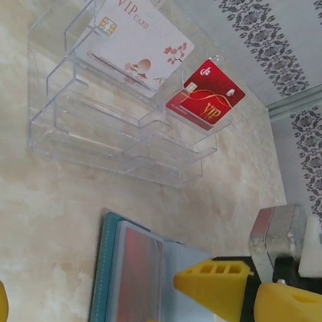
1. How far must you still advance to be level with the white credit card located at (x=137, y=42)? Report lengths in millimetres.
167mm
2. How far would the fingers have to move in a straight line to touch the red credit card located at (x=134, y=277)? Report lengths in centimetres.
15.6cm
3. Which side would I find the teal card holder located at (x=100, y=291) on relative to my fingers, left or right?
left
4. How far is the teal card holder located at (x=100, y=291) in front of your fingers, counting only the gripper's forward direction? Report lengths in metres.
0.096m
